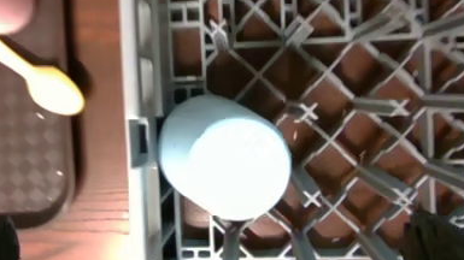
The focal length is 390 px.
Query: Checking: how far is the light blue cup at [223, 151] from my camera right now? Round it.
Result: 0.21 meters
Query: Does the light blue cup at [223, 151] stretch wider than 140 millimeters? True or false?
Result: false
